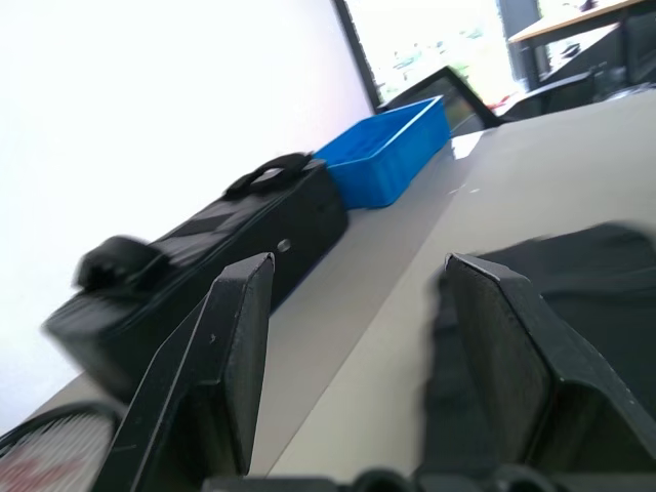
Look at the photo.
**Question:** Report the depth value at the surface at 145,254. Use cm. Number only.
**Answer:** 38.9

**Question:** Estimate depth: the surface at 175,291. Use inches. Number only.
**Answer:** 15.0

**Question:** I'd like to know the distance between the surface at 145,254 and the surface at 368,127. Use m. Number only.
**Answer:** 0.606

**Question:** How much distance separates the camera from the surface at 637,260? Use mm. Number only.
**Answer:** 288

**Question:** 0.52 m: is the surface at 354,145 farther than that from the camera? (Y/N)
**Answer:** Y.

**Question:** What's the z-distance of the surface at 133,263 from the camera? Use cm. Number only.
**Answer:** 38.0

